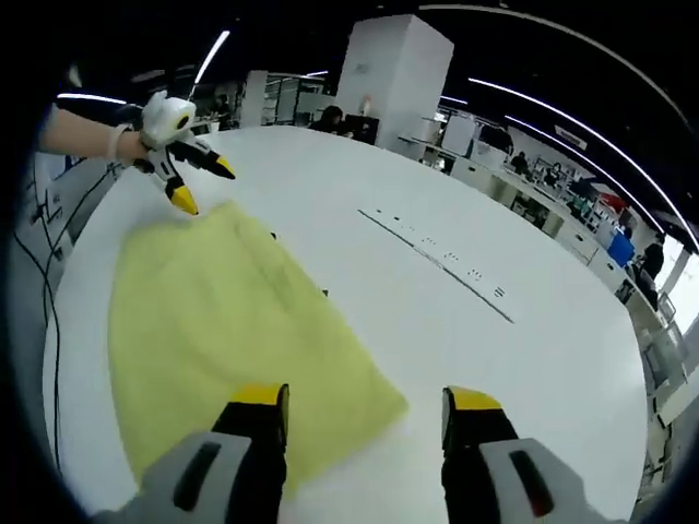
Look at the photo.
> Which lies at a shorter distance from the camera: the spot at (258, 354) or the spot at (523, 226)?
the spot at (258, 354)
> How much distance separates the camera from the spot at (341, 235)? (Unit: cm) No need to be exact. Say it as you would aloud.
thirty-one centimetres
> How far do you reckon the spot at (397, 366) is from the spot at (243, 146)? (Unit: cm) No need to be exact. Say it as you would aloud.
ninety-four centimetres
> How far does the camera sit from the spot at (397, 366)? (Unit: cm) No need to be exact. Say it as you would aloud.
seventeen centimetres
> Can you tell how far the spot at (546, 176) is from the camera? (Unit: cm) No need to be exact. Say it as you would aloud.
three hundred forty-nine centimetres
